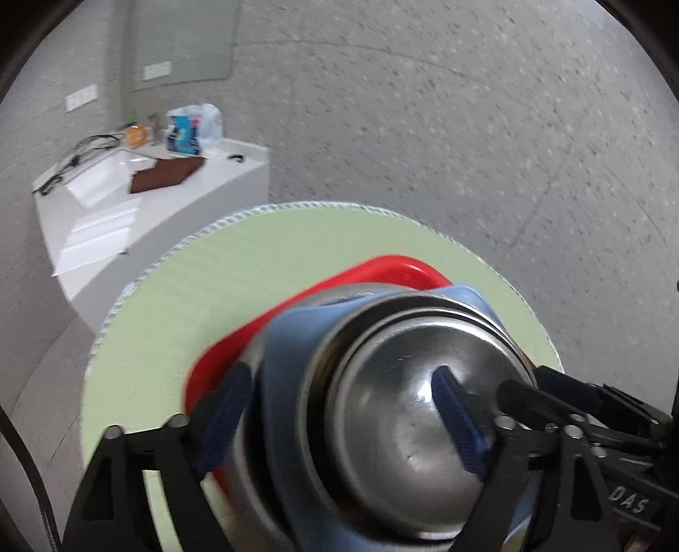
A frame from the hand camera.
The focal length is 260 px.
farther one between the surface at 149,392 and the surface at 149,252: surface at 149,252
the surface at 138,243-the surface at 184,249 closer to camera: surface at 184,249
distance from camera to the surface at 394,387 (cm): 12.3
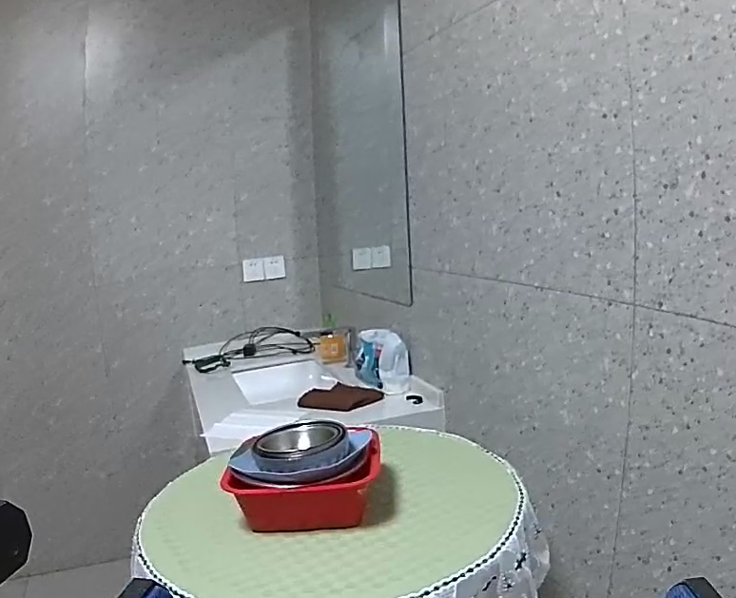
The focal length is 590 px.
farther one between the surface at 468,288 and the surface at 37,445: surface at 37,445
the surface at 76,155-the surface at 358,3 closer to camera: surface at 358,3
distance from camera to the surface at 349,504 (cm): 72.7
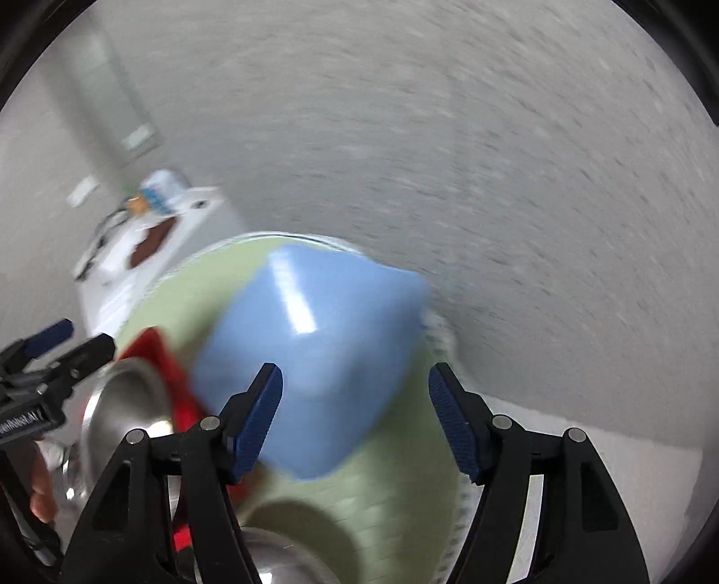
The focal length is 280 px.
farther one between the surface at 514,344 and the surface at 337,172: surface at 514,344
the surface at 568,285-the surface at 558,370 closer to camera: surface at 568,285
distance from camera to the surface at 433,112 (cm): 26.2
